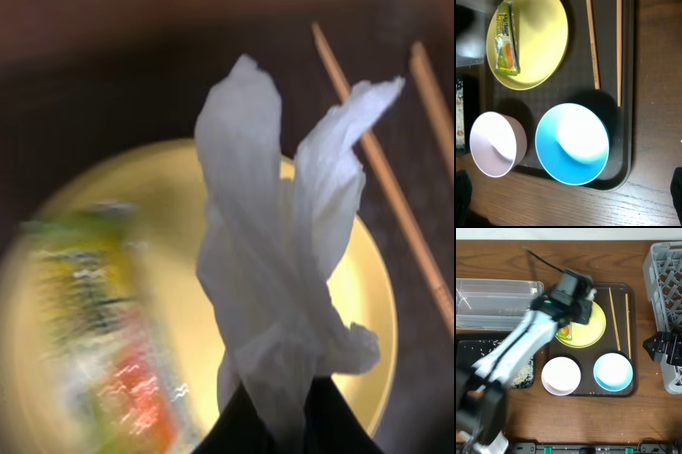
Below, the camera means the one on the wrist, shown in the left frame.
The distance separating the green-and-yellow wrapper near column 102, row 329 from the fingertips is 0.124 m.
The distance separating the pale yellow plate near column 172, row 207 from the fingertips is 0.137 m.
